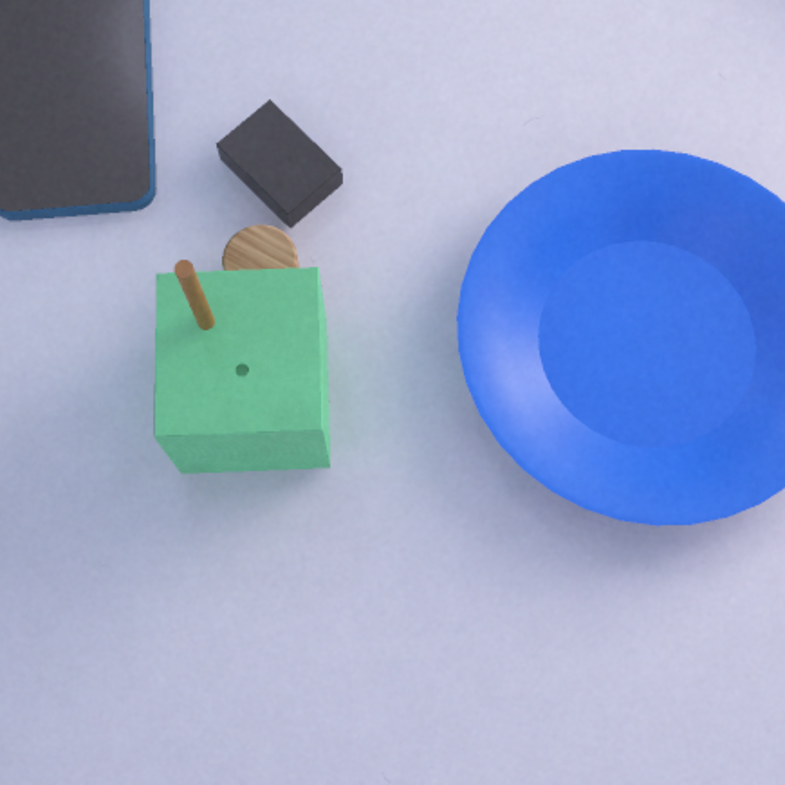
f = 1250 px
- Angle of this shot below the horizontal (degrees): 74
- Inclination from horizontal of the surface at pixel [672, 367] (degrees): 0
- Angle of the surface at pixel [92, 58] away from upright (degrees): 90
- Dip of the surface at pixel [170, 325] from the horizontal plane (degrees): 0
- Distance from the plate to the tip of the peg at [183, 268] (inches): 2
